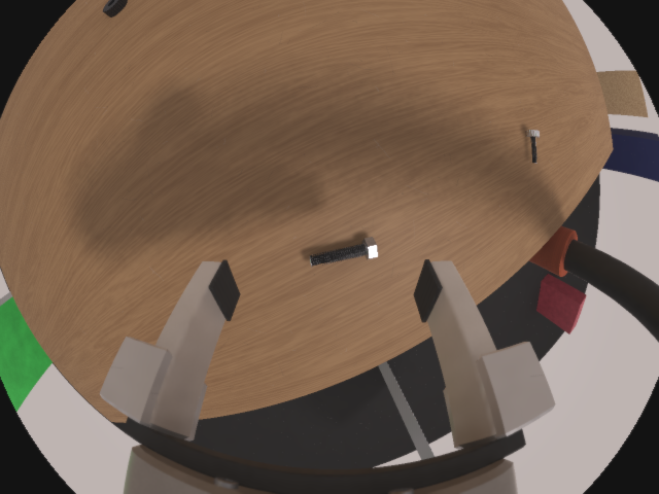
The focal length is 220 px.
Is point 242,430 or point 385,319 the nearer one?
point 385,319

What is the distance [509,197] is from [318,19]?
0.258 m

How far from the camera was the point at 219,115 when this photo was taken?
0.126 m

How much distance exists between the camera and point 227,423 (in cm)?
145.6

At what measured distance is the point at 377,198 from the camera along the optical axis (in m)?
0.164

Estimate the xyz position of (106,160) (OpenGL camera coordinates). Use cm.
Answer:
(-19.8, 7.7, -11.2)

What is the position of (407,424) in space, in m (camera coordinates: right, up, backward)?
(0.383, -0.874, -0.788)

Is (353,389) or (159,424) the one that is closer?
(159,424)

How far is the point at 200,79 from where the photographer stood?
4.43 inches

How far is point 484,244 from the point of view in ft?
0.647

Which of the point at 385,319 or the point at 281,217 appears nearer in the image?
the point at 281,217

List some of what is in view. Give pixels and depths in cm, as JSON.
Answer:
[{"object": "bolt", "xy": [347, 252], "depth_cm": 16.2}]

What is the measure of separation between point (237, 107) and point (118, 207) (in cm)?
13.5

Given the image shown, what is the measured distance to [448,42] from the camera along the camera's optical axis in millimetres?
125

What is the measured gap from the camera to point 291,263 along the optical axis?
0.170 meters

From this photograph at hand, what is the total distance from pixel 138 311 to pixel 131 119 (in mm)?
182

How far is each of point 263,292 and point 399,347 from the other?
15.8 centimetres

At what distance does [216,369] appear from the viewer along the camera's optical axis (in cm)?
19.4
